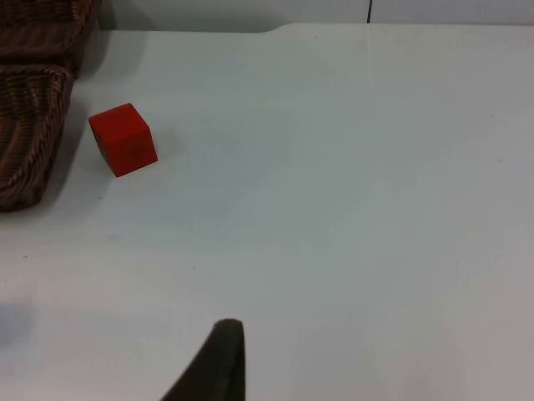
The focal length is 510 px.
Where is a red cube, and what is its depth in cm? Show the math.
Position in the image: (123, 137)
Edges: (112, 109), (136, 168)
Apparent size = sqrt((136 - 112)**2 + (168 - 109)**2) = 64 px
Real size ~ 6.6 cm
Depth = focal length * real size / apparent size = 510 * 6.6 / 64 = 52.6 cm
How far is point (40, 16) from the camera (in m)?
0.721
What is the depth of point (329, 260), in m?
0.471
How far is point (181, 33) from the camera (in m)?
0.727
